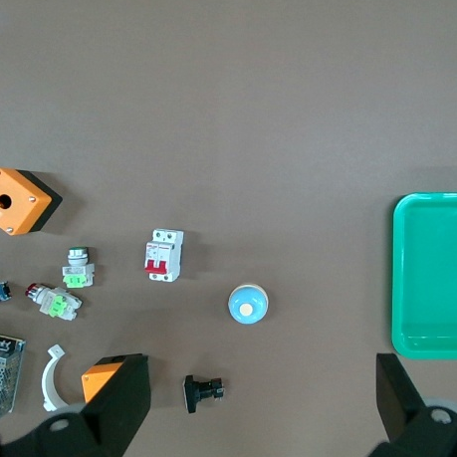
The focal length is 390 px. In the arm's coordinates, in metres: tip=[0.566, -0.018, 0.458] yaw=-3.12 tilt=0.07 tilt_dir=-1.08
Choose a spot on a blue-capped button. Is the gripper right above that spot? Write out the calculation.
Blue-capped button: pixel (249, 299)
Spot straight below the gripper: (288, 243)
Gap right in the image ~ -0.060 m
Gap up in the image ~ -0.082 m
Image right, in the arm's axes = (cos(yaw), sin(yaw)) = (cos(-3.12), sin(-3.12)) = (-1.000, -0.022)
Image up, in the arm's axes = (-sin(yaw), cos(yaw)) = (0.022, -1.000)
Move = gap right * image right + gap up * image up = -0.060 * (-1.000, -0.022) + (-0.082) * (0.022, -1.000) = (0.058, 0.083) m
Target = tip + move = (0.566, -0.018) + (0.058, 0.083) = (0.624, 0.065) m
Distance to move = sqrt(0.058**2 + 0.083**2) = 0.101 m
Lined up (within 0.02 m)? 0.101 >= 0.02, so no
